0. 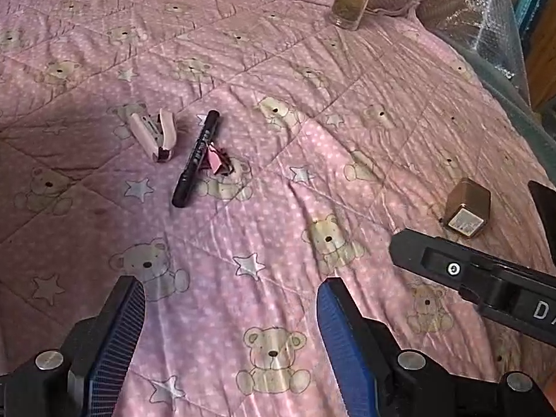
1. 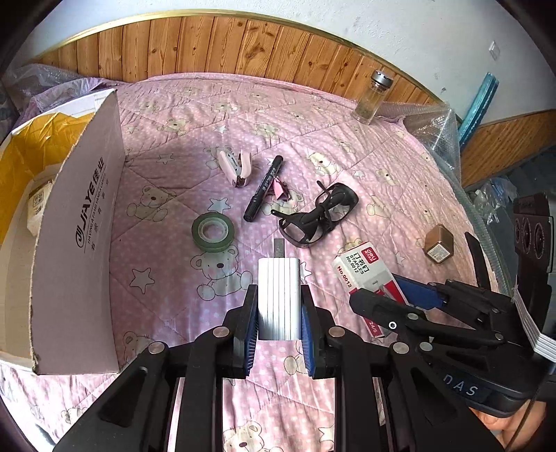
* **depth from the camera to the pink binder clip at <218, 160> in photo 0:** 15.4 in
